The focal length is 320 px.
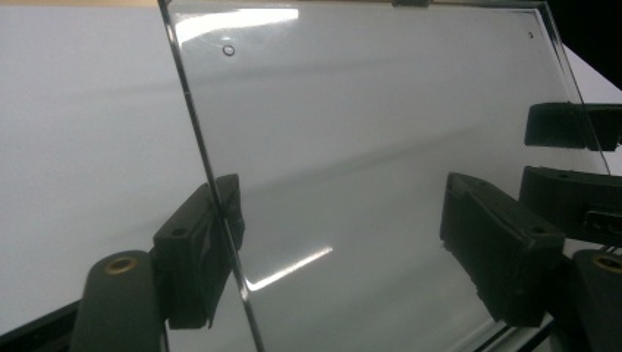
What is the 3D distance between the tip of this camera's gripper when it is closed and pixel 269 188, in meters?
0.056

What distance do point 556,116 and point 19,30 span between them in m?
0.296

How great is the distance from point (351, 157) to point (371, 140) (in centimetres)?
2.3

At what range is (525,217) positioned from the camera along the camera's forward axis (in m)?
0.068

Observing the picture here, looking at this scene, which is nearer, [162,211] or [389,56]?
[162,211]

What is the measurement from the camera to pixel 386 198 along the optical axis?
0.177 m

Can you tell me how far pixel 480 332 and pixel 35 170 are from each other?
22.2cm

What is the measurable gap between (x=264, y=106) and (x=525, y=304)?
15.8cm

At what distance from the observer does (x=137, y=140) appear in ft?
0.523

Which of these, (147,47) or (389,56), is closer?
(147,47)

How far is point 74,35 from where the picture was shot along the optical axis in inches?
7.27

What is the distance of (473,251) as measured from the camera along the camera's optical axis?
0.076 meters

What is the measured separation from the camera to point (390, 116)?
21.7 cm

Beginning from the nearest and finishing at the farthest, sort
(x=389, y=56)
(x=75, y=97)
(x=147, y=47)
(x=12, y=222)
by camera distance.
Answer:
(x=12, y=222) → (x=75, y=97) → (x=147, y=47) → (x=389, y=56)

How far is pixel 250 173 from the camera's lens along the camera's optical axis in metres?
0.162

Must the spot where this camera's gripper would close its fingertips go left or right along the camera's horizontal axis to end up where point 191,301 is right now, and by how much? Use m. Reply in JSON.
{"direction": "left", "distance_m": 0.034}

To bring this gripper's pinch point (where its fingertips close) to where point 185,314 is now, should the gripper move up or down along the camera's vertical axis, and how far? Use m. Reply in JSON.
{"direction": "down", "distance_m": 0.021}

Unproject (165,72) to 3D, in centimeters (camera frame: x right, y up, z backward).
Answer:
(-8.7, 6.2, -18.9)

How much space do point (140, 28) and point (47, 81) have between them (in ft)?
0.218

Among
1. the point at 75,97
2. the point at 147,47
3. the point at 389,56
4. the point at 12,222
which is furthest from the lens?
the point at 389,56

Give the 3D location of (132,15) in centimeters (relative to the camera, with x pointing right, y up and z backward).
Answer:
(-11.8, 10.6, -20.9)

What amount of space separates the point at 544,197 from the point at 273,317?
10.9 cm

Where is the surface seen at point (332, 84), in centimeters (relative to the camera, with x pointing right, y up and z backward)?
(1.4, 6.2, -21.6)

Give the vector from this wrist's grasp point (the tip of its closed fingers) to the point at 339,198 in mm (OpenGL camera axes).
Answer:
(5, -4, -55)

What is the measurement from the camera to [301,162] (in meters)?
0.175

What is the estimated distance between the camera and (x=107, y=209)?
0.137m

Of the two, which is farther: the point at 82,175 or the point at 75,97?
the point at 75,97
